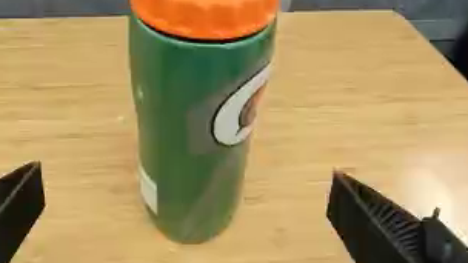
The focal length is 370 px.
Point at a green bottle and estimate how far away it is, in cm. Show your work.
Pixel: (179, 88)
Edges: (130, 79), (266, 85)
Size in the image = √((266 − 130)² + (85 − 79)²) = 136 px
Actual size ≈ 7.1 cm
Depth = focal length × actual size ÷ size in the image = 370 × 7.1 ÷ 136 = 19.3 cm
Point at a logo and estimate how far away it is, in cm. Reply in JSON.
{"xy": [239, 109], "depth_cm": 19.2}
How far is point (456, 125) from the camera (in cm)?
38.0
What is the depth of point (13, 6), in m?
0.521
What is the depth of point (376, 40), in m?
0.490
